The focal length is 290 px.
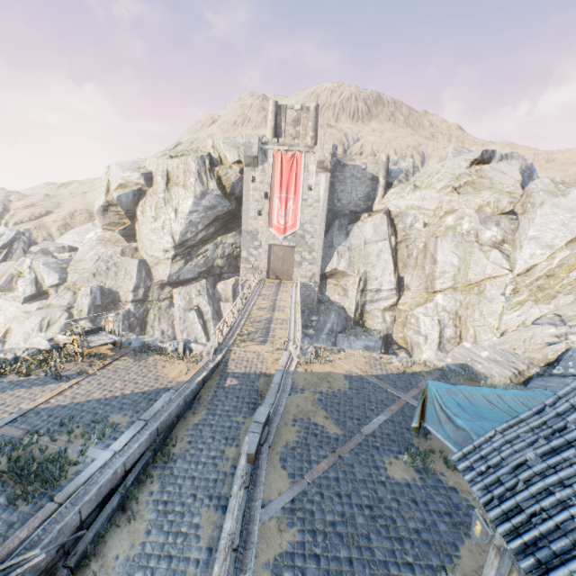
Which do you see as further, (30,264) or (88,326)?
(30,264)

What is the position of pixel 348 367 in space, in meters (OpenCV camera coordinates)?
(3.03, 3.97, 14.37)

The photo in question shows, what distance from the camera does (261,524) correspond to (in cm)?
675

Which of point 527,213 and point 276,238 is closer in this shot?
point 527,213

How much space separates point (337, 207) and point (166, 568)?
106 feet

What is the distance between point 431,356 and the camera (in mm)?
23703

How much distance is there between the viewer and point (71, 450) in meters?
8.37

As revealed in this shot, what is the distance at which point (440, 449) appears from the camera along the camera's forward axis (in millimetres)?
9305

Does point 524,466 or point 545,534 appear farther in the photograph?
point 524,466

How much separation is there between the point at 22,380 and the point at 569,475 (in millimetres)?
16119

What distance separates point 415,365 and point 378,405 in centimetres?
473

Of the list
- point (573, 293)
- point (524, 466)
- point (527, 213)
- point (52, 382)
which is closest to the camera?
point (524, 466)

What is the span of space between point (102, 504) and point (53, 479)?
142 cm

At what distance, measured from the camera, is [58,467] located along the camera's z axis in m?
7.54

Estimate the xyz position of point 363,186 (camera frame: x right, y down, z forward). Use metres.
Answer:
(8.64, -11.63, 33.09)

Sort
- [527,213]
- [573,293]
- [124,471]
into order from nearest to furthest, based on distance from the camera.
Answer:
[124,471]
[573,293]
[527,213]

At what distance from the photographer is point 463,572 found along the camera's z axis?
6102mm

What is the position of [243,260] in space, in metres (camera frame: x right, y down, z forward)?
(-5.02, -3.09, 32.47)

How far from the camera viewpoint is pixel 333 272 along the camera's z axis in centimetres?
3234

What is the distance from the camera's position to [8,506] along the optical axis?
22.1 ft

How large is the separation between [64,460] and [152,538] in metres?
3.20

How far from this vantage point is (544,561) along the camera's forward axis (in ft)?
10.2

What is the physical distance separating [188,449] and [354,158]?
3208 centimetres
